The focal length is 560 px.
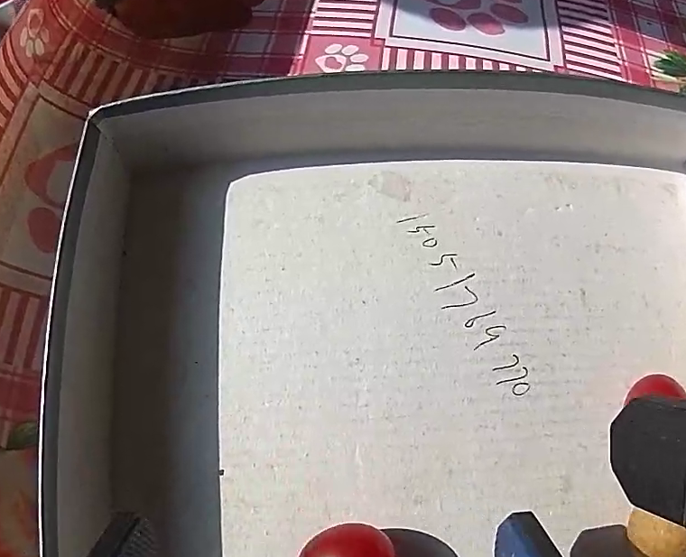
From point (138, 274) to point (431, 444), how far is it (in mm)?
103

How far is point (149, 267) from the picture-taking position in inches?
6.68

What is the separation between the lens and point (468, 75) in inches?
6.10

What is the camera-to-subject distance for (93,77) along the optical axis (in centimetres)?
19.0

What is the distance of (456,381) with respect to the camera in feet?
0.504

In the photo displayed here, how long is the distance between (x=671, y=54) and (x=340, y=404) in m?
0.216

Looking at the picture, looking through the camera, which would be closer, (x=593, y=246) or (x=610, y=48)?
(x=593, y=246)

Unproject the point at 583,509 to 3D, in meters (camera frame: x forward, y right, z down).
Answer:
(0.138, 0.070, 0.063)

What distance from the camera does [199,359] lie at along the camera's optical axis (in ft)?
0.520

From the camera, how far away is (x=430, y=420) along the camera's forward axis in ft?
0.492

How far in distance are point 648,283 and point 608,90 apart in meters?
0.063

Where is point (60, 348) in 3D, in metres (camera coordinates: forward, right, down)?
(0.132, -0.074, 0.016)

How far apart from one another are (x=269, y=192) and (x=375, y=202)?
0.034 metres

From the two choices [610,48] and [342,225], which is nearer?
[342,225]

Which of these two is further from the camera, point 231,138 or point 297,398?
point 231,138

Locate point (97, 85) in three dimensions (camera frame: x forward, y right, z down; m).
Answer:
(0.191, -0.092, -0.077)

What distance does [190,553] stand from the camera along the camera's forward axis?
0.452 feet

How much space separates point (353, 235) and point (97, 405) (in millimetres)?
92

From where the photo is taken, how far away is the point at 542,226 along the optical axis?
0.171 m

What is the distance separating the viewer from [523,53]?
0.681ft
